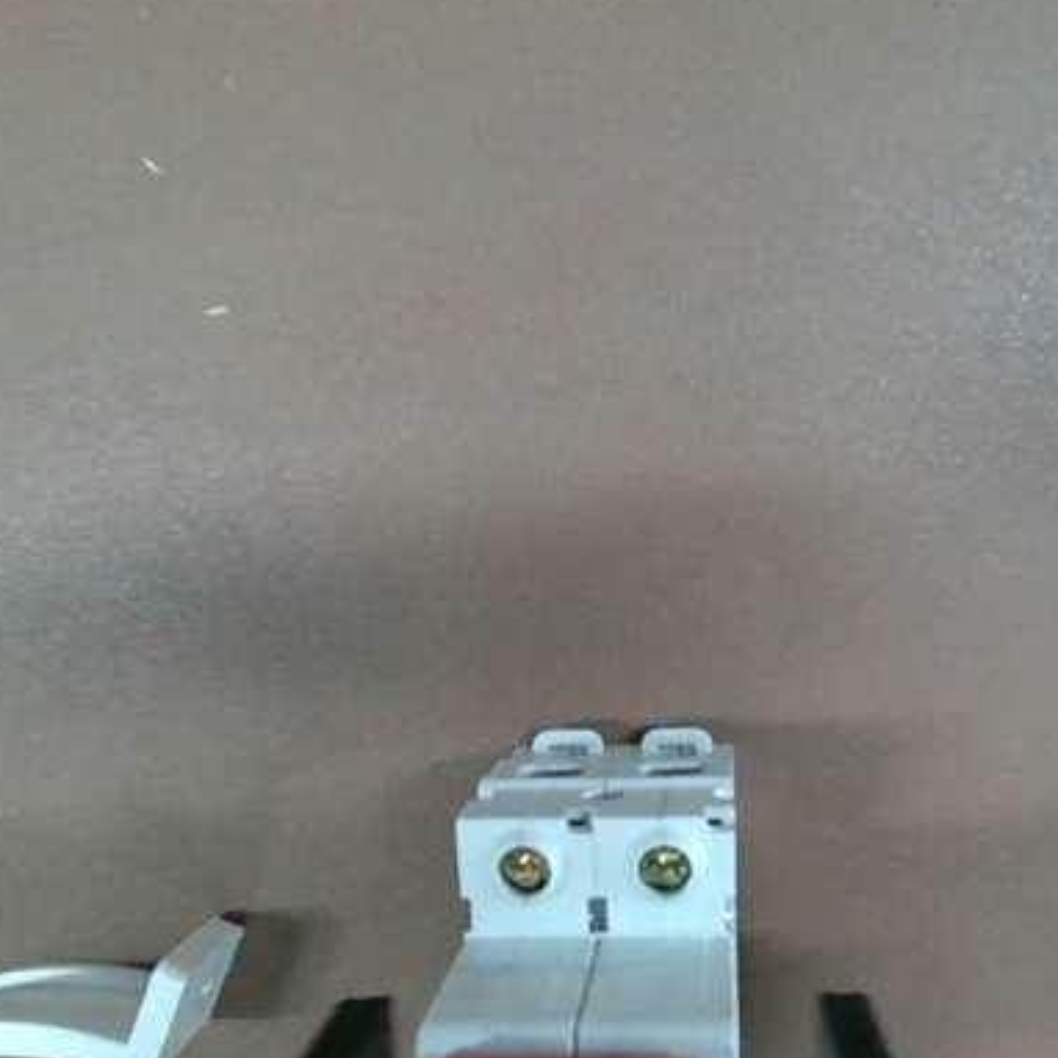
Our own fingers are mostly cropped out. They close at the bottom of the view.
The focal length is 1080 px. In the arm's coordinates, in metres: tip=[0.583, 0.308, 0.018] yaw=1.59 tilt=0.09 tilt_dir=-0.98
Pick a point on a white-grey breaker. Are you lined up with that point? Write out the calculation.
White-grey breaker: at (594, 926)
Where the gripper would land: (603, 1039)
Gap right in the image ~ 0.003 m
Gap up in the image ~ 0.029 m
Image right, in the arm's axes = (cos(yaw), sin(yaw)) = (cos(1.59), sin(1.59)) = (-0.019, 1.000)
Image up, in the arm's axes = (-sin(yaw), cos(yaw)) = (-1.000, -0.019)
Move = gap right * image right + gap up * image up = 0.003 * (-0.019, 1.000) + 0.029 * (-1.000, -0.019) = (-0.029, 0.002) m
New position = tip + move = (0.583, 0.308) + (-0.029, 0.002) = (0.554, 0.310) m
Distance to move = sqrt((-0.029)**2 + 0.002**2) = 0.029 m
Lined up (within 0.02 m)? 0.029 >= 0.02, so no
